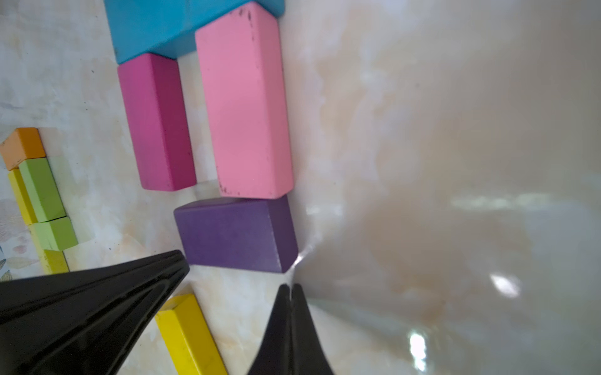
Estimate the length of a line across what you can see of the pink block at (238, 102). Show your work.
Actual span: about 3.0 cm
Opposite edges: (206, 106), (285, 97)
Span in pixels = sqrt((285 - 206)^2 + (106 - 97)^2) = 80 px
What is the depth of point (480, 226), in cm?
6.3
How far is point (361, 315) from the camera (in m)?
0.086
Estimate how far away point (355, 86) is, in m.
0.071
